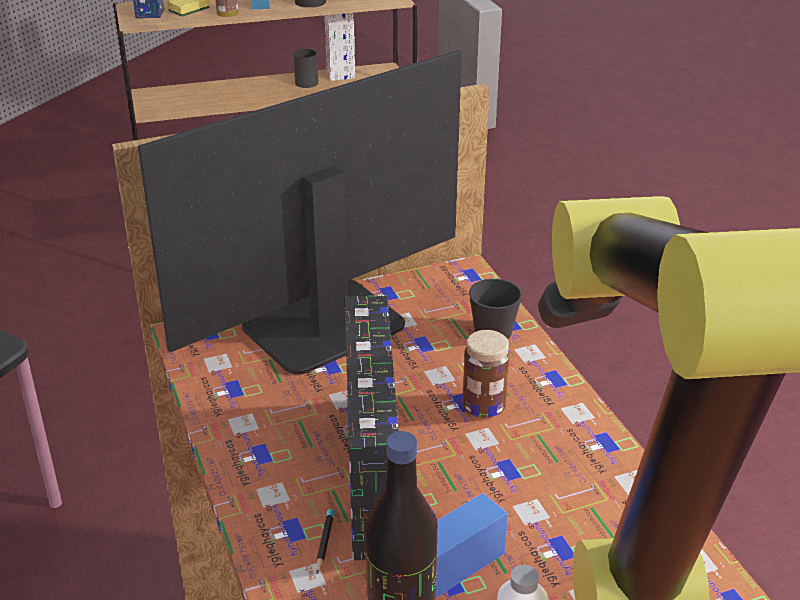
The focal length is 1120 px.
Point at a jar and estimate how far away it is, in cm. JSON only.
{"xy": [485, 373], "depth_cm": 153.8}
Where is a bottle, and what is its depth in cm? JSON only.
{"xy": [401, 531], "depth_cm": 113.3}
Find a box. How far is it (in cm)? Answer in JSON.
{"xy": [368, 406], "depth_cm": 132.3}
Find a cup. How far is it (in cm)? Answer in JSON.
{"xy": [495, 305], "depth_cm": 176.6}
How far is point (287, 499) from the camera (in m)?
1.457
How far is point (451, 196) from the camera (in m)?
1.807
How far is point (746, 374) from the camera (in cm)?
83.5
